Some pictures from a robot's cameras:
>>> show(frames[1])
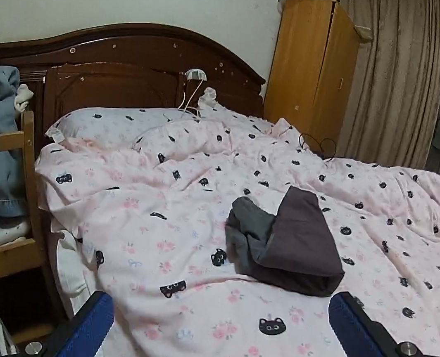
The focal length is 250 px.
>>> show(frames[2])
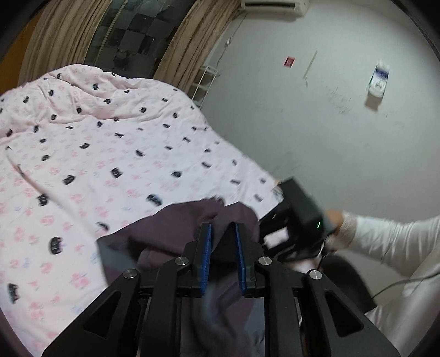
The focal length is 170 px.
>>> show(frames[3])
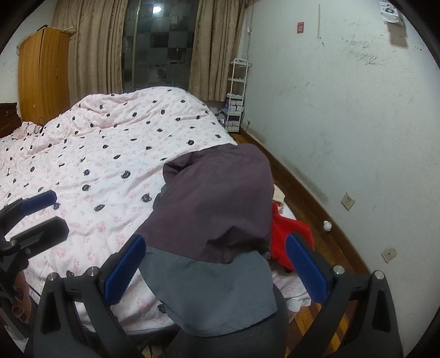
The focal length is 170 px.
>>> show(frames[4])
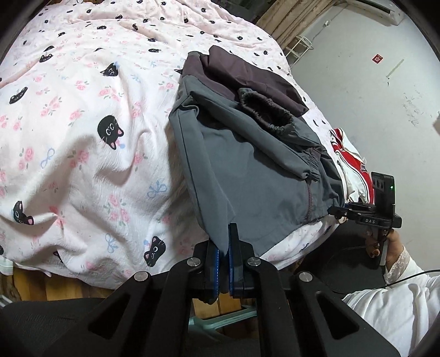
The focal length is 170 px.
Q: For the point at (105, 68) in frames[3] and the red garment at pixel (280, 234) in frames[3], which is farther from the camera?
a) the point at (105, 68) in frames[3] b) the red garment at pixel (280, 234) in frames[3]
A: a) the point at (105, 68) in frames[3]
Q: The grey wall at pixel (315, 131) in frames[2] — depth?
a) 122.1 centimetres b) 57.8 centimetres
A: a) 122.1 centimetres
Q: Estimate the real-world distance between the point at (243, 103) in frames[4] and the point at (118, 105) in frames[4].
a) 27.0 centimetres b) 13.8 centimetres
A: b) 13.8 centimetres
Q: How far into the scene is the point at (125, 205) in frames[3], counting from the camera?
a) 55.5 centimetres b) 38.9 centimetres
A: b) 38.9 centimetres
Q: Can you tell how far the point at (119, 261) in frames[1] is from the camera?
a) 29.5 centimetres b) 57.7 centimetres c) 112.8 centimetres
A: a) 29.5 centimetres
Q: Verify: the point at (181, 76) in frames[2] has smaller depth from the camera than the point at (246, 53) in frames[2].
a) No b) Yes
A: a) No
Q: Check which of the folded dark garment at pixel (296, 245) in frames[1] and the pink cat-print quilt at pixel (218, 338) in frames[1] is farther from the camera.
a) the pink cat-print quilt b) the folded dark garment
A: b) the folded dark garment
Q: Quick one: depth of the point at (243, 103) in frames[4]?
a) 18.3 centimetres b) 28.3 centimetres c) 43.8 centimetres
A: a) 18.3 centimetres
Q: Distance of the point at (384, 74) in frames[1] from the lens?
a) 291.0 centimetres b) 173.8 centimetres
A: b) 173.8 centimetres
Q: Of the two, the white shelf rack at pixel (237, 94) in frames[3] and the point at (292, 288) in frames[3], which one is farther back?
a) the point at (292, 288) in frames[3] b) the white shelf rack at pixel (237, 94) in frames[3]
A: b) the white shelf rack at pixel (237, 94) in frames[3]
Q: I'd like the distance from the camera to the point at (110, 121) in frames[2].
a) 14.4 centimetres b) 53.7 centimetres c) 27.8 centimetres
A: b) 53.7 centimetres
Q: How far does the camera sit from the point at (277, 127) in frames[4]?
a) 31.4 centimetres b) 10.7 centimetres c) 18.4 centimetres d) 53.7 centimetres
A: c) 18.4 centimetres
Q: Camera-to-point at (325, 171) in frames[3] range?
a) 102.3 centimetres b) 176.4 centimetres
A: a) 102.3 centimetres
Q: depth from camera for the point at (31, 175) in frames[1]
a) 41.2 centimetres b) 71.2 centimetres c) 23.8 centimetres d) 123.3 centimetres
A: a) 41.2 centimetres
